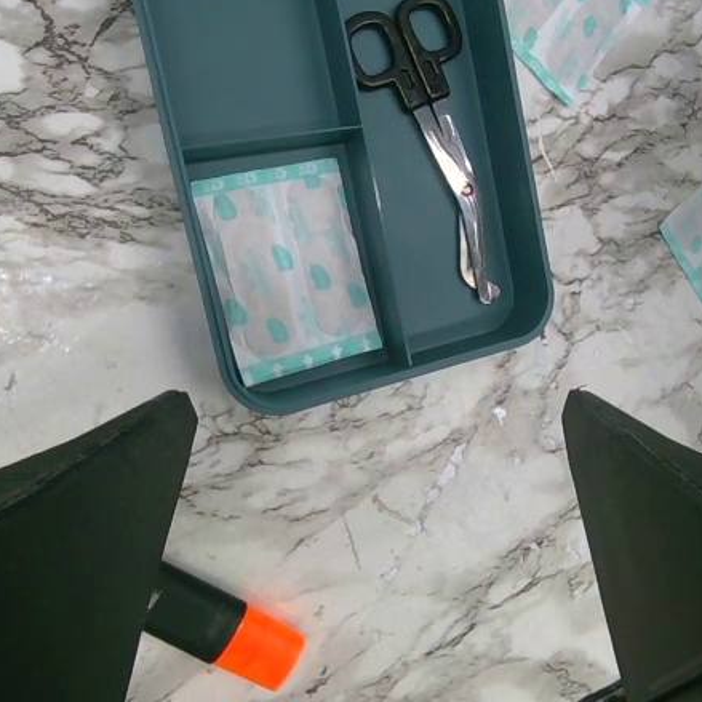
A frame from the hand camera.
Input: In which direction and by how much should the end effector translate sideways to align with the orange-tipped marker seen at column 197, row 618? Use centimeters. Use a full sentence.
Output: The left-right offset of the orange-tipped marker seen at column 197, row 618 with respect to the end effector is 7.8cm left.
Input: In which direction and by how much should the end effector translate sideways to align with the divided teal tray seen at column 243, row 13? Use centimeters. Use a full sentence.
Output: The left-right offset of the divided teal tray seen at column 243, row 13 with respect to the end effector is 6.2cm left.
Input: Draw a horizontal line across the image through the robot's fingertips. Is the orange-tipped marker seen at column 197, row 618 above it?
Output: No.
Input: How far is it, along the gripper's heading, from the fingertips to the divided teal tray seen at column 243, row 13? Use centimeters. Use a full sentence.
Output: The gripper's remaining advance to be level with the divided teal tray seen at column 243, row 13 is 18.8cm.
